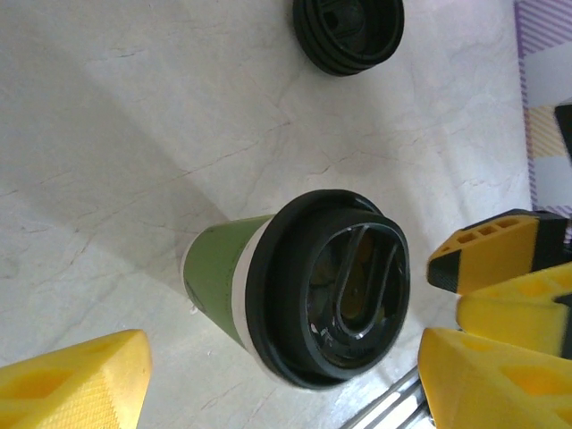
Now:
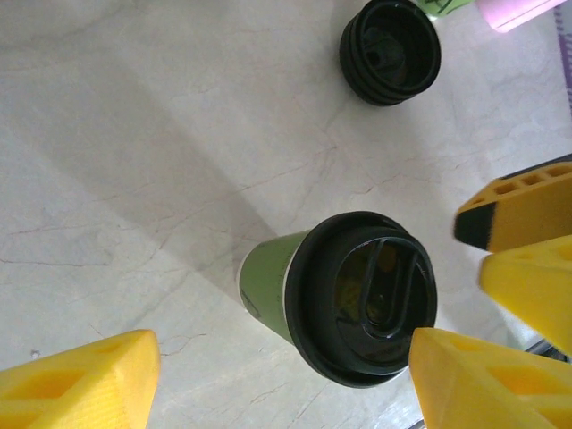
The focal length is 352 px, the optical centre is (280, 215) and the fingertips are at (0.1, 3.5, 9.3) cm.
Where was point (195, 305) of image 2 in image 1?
[130, 313]
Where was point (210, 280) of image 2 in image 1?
[147, 283]
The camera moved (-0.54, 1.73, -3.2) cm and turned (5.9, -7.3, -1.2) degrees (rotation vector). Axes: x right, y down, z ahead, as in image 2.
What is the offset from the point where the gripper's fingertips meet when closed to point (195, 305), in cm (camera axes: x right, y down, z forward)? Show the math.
Same point in image 1: (130, 313)
Lens distortion: small
With the camera's turn undone = (130, 313) rotated by (-5.9, 7.3, 1.2) degrees = (174, 345)
Shift in y = 345 - 305 = 40 px
Pixels from centre = 345 - 215 = 130 px
Depth = (focal length * move down - pixels from centre * move ahead) / shift = (352 * 1.73 - 130 * (-3.2)) / 40 = (608.96 - (-416)) / 40 = 1024.96 / 40 = 25.6 cm
Right of the camera = (x - centre x) * depth / focal length = (195 - 280) * 25.6 / 352 = -6.2 cm
Down from the camera = (y - centre y) * depth / focal length = (305 - 215) * 25.6 / 352 = 6.5 cm
From the fingertips = (right, down, depth) - fingertips = (-6.2, 6.5, 25.6) - (0.1, 3.5, 9.3) = (-6.3, 3.0, 16.3) cm
Between the fingers? no
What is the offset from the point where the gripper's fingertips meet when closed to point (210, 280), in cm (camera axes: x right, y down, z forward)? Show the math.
Same point in image 1: (147, 283)
Lens distortion: small
With the camera's turn undone = (147, 283) rotated by (-5.9, 7.3, 1.2) degrees = (192, 316)
Shift in y = 316 - 280 = 36 px
Pixels from centre = 316 - 215 = 101 px
Depth = (focal length * move down - pixels from centre * move ahead) / shift = (352 * 1.73 - 101 * (-3.2)) / 36 = (608.96 - (-323.2)) / 36 = 932.16 / 36 = 25.9 cm
Right of the camera = (x - centre x) * depth / focal length = (210 - 280) * 25.9 / 352 = -5.2 cm
Down from the camera = (y - centre y) * depth / focal length = (280 - 215) * 25.9 / 352 = 4.8 cm
From the fingertips = (right, down, depth) - fingertips = (-5.2, 4.8, 25.9) - (0.1, 3.5, 9.3) = (-5.3, 1.3, 16.6) cm
Between the fingers? no
